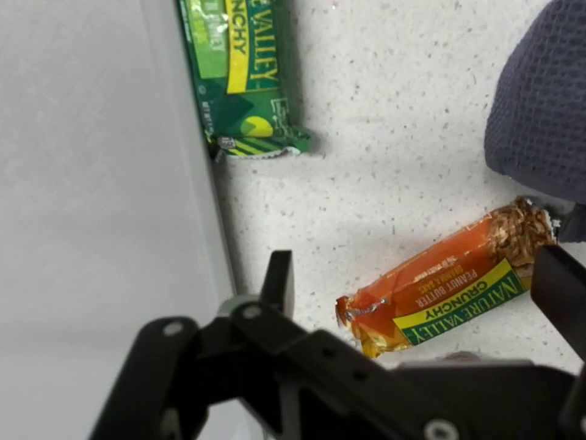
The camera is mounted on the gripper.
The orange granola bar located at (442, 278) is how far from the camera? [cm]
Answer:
I'd say 22.4cm.
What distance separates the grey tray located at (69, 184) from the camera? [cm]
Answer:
Approximately 24.0cm.
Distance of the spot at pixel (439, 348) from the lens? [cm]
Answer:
27.2cm or so.
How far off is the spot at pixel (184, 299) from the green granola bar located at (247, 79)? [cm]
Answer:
My estimate is 13.7cm.
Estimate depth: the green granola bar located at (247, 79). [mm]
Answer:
Maybe 189mm.
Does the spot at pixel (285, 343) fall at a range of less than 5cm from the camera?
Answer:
no
